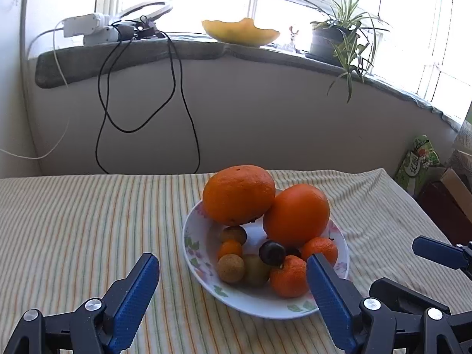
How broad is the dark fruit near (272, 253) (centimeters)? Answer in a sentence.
Side to side, the width of the dark fruit near (272, 253) is about 2.3 centimetres.
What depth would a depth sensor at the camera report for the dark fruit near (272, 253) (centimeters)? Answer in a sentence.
In this image, the depth of the dark fruit near (272, 253) is roughly 19.4 centimetres.
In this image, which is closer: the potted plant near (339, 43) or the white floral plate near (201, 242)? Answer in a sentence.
Weighing the potted plant near (339, 43) against the white floral plate near (201, 242) for camera distance, the nearer is the white floral plate.
